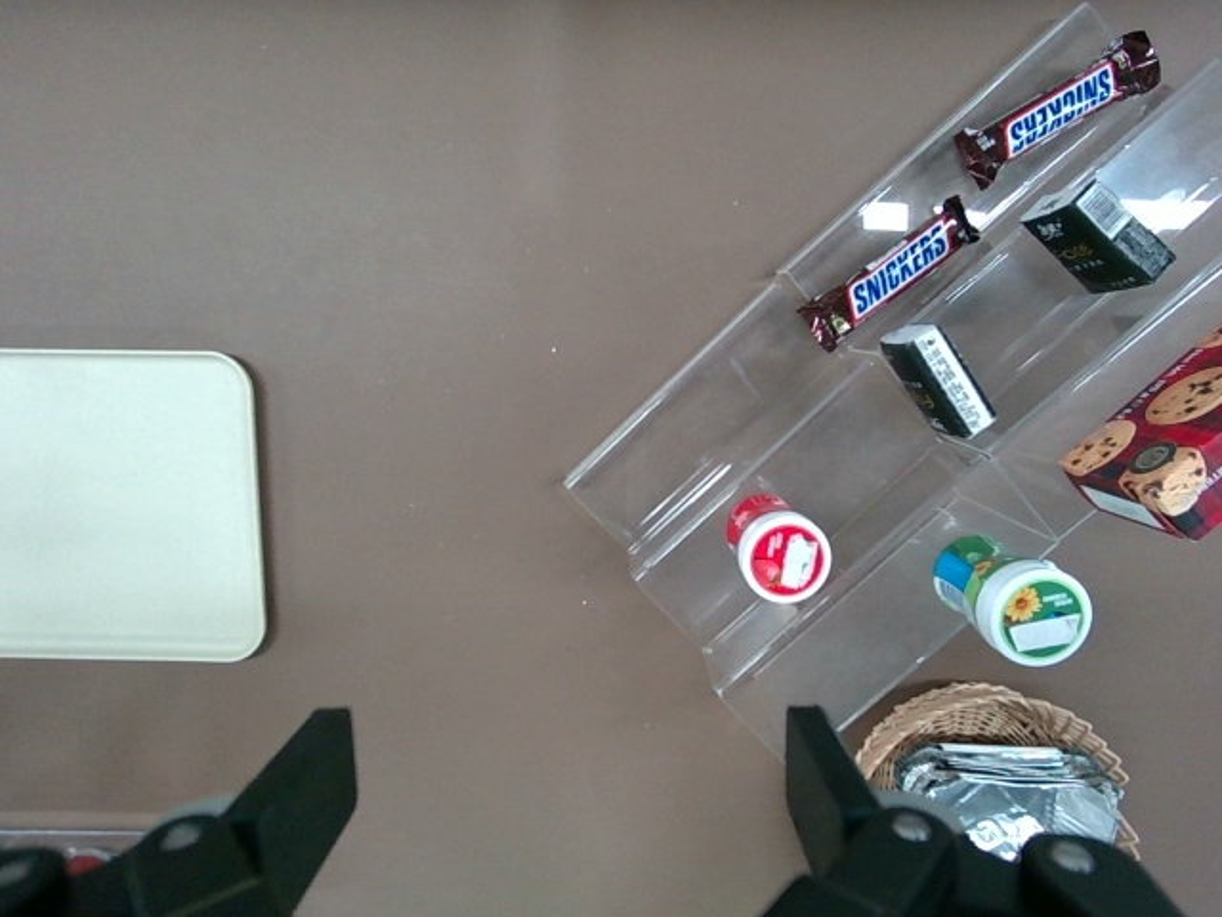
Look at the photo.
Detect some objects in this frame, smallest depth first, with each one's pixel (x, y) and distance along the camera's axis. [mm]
1. white green round container: [1032, 612], 377 mm
2. white red round container: [783, 556], 406 mm
3. chocolate bar: [932, 371], 440 mm
4. chocolate bar: [831, 316], 511 mm
5. clear acrylic display rack: [760, 405], 597 mm
6. wicker basket: [969, 713], 613 mm

